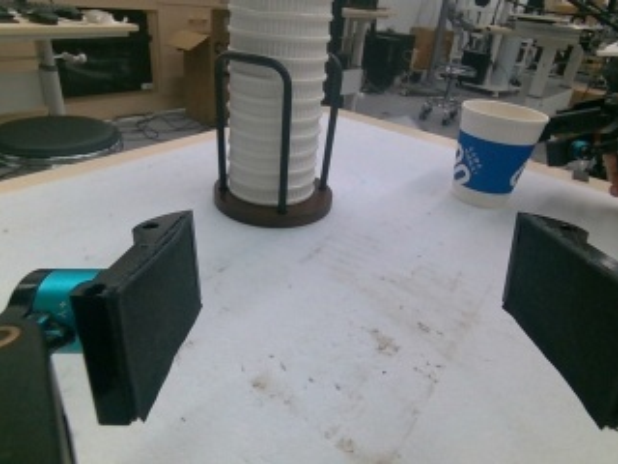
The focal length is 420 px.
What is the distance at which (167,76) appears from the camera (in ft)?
8.925

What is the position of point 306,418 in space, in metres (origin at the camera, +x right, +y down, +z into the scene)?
(-0.001, 0.087, 0.195)

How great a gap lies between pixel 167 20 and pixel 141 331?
2958 millimetres

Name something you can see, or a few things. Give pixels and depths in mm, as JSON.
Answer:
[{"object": "cup", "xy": [495, 153], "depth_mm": 385}]

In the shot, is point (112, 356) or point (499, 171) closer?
point (112, 356)

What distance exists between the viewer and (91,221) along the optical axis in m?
0.330

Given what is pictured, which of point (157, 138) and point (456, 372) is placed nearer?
point (456, 372)

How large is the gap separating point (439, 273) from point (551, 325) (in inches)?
9.09

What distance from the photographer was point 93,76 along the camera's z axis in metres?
2.410

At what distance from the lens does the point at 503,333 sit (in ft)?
0.845

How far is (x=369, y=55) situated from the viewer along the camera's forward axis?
3.728m

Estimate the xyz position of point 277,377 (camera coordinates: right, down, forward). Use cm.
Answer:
(-1.6, 7.4, 21.4)

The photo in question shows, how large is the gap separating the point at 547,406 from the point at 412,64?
464.2cm

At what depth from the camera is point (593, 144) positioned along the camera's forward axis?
36.2 cm

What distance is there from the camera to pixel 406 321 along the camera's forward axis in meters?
0.259

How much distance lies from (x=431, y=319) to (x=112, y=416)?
22.0cm

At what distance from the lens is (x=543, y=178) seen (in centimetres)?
51.8

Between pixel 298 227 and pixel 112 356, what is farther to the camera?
pixel 298 227
